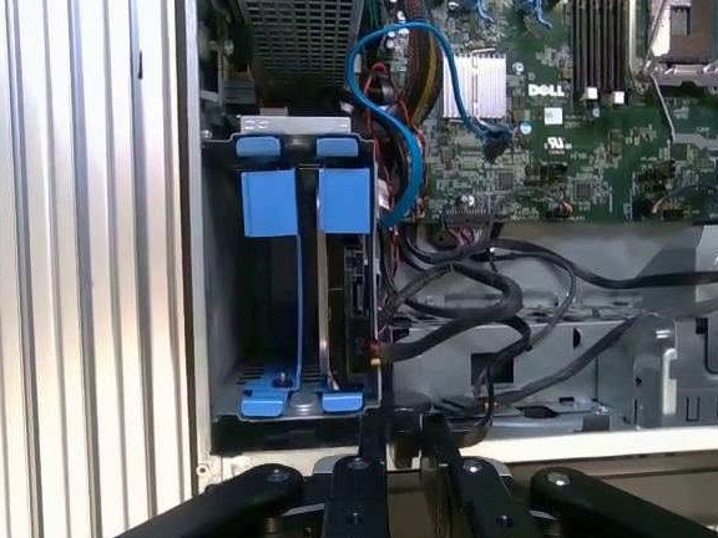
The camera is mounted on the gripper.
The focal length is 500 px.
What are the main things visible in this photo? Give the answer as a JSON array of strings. ["green circuit board", "blue plastic drive caddies", "blue cable", "black cables", "metal computer case", "ridged metallic surface", "black gripper"]
Can you see whether the spot at pixel (233, 19) or the motherboard at (564, 127) is farther from the camera? The motherboard at (564, 127), by depth.
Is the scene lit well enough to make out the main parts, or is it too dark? The scene is lit well enough to make out the main parts, though some recesses are in shadow.
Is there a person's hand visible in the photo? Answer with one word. No
What is the depth value of the point at (324, 290)? Roughly 20.7 centimetres from the viewpoint.
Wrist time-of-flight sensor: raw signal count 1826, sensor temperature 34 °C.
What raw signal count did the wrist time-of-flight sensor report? The wrist time-of-flight sensor reported a raw signal count of 1826.
